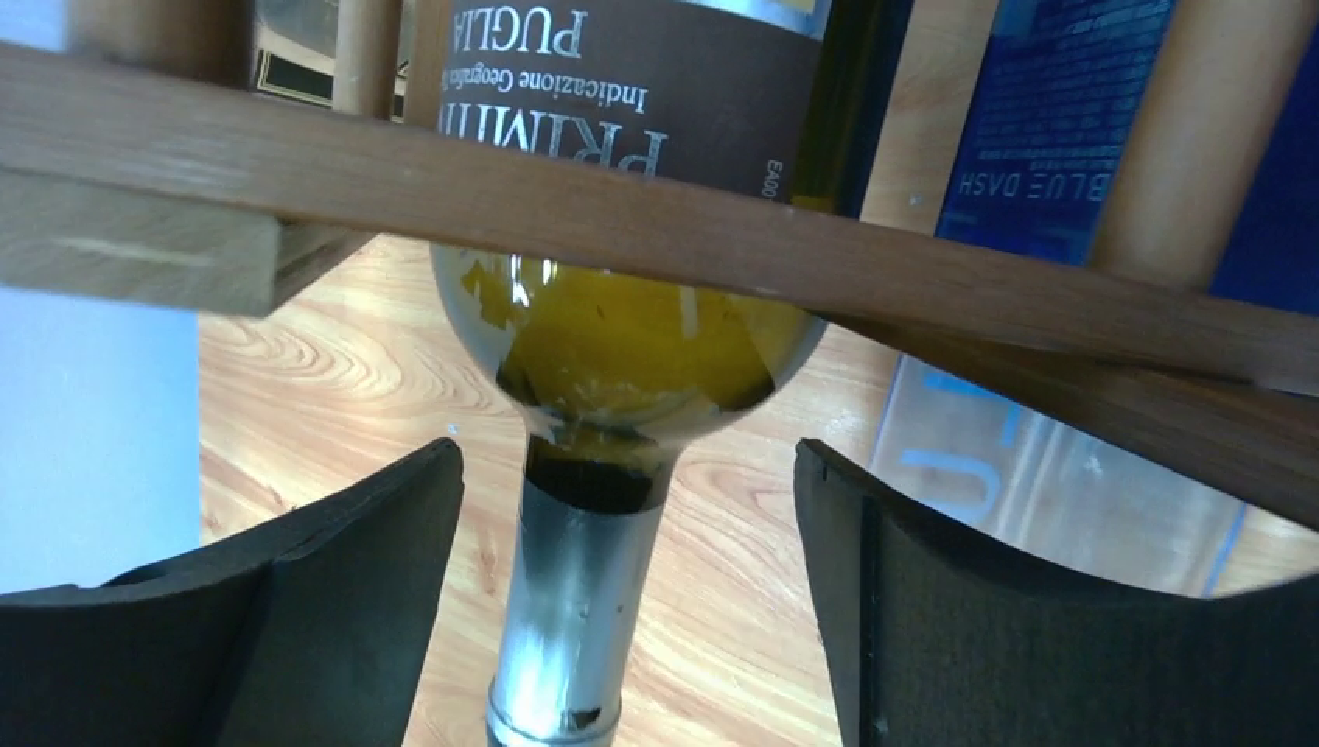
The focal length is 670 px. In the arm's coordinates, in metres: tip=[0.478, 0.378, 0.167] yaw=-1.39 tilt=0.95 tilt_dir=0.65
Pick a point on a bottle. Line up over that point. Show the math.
Bottle: pixel (706, 92)
Spot straight below the gripper: (626, 457)
Error right in the picture ≈ 0.042 m
Error up in the picture ≈ 0.058 m
Picture right, in the arm's axes = (cos(yaw), sin(yaw)) = (cos(-1.39), sin(-1.39)) = (0.180, -0.984)
Picture up, in the arm's axes = (-sin(yaw), cos(yaw)) = (0.984, 0.180)
Move = error right × picture right + error up × picture up = 0.042 × (0.180, -0.984) + 0.058 × (0.984, 0.180) = (0.065, -0.031) m
Target = tip + move = (0.478, 0.378) + (0.065, -0.031) = (0.543, 0.347) m
Length of the move = √(0.065² + (-0.031)²) = 0.072 m
Lined up already (within 0.02 m)? 0.072 ≥ 0.02, so no
